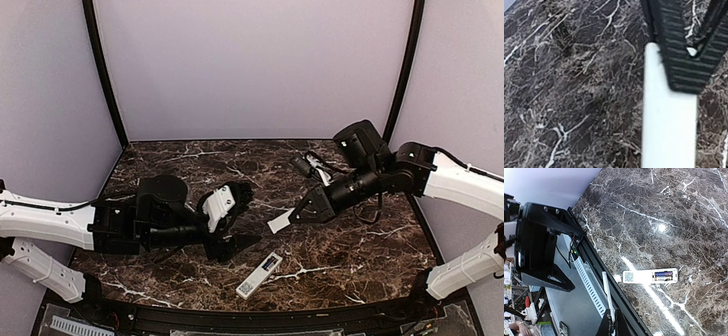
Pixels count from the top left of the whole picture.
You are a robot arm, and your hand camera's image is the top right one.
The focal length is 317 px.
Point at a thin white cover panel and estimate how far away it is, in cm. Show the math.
Pixel: (668, 138)
Opposite edges: (642, 117), (697, 117)
Size in the image = 697 - 642 = 55 px
Real size: about 2.3 cm
Distance from the camera = focal length * real size / size in the image = 317 * 2.3 / 55 = 13.3 cm
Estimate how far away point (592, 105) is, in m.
0.453
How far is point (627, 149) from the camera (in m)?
0.390
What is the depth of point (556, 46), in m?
0.573
